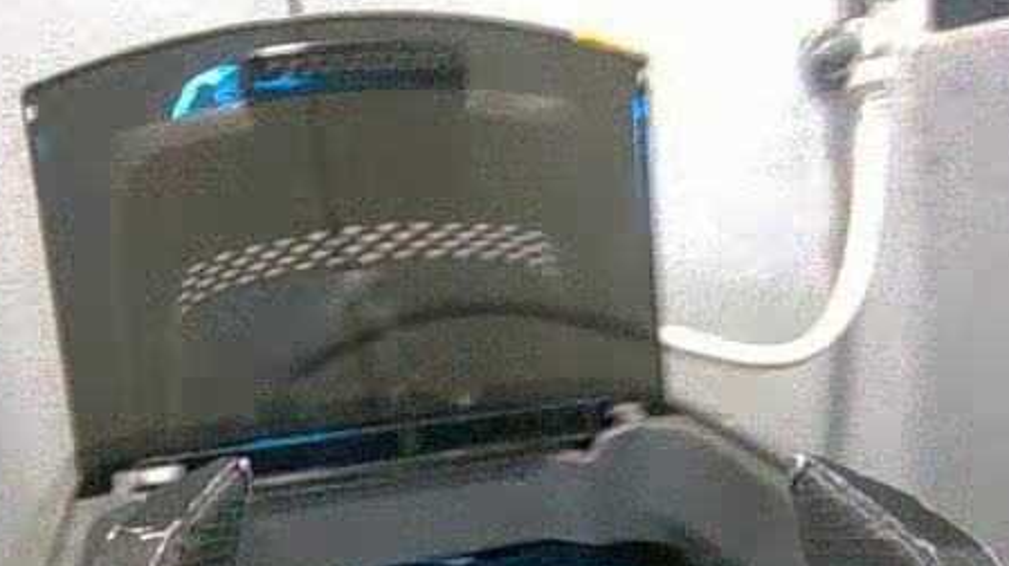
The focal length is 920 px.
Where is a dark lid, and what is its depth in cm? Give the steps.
Location: (344, 221)
Opposite edges: (51, 270), (645, 189)
Span in pixels = √((645 - 51)² + (270 - 189)²) = 599 px
Real span ≈ 40.0 cm
Distance from the camera = focal length · real span / span in pixels = 920 · 40.0 / 599 = 61.4 cm
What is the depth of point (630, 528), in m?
0.63
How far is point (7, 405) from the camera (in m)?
0.71
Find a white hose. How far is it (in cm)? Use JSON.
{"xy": [870, 131], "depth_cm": 75.1}
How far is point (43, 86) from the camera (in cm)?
56.0
